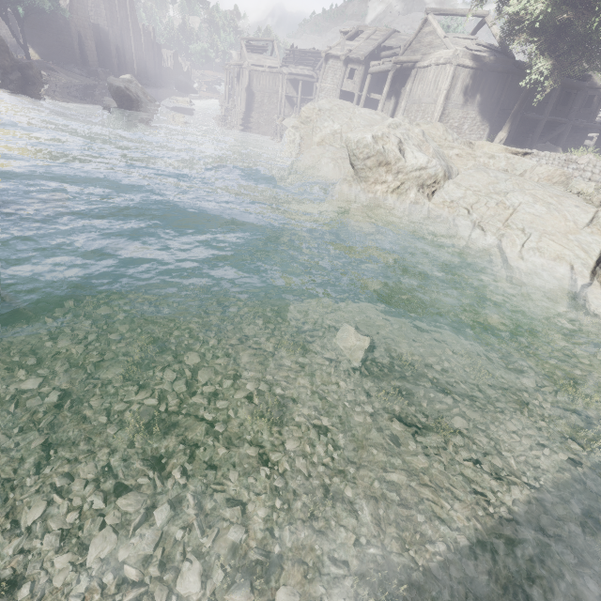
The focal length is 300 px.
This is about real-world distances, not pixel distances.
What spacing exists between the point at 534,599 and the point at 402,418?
1966 millimetres

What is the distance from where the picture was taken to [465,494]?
11.3 feet

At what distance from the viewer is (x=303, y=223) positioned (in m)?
11.6

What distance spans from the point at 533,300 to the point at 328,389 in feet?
20.9

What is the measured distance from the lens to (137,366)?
4445 millimetres

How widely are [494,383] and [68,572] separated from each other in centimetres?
589

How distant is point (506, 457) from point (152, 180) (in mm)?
14497

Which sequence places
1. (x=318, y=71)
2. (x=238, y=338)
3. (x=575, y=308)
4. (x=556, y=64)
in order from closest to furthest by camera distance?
(x=238, y=338), (x=575, y=308), (x=556, y=64), (x=318, y=71)

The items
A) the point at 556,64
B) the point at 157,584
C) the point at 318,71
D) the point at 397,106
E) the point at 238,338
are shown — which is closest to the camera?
the point at 157,584

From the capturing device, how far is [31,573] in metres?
2.58

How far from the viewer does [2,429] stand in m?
3.52

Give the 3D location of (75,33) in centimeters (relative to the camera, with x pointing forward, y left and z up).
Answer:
(4116, 3080, 3659)

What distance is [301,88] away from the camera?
4616 centimetres

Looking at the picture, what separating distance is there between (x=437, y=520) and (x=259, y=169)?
1422 cm

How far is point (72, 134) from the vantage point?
16.6 m

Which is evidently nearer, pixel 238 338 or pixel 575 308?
pixel 238 338

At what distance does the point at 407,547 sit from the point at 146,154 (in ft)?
64.7

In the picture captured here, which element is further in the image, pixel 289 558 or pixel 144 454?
pixel 144 454

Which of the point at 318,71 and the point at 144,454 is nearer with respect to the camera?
the point at 144,454

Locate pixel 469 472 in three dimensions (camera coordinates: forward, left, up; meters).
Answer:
(3.68, -2.06, -2.11)

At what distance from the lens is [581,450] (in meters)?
4.12

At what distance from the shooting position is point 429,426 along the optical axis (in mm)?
4176

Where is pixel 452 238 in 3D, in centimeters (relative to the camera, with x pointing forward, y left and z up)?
(1011, -510, 210)
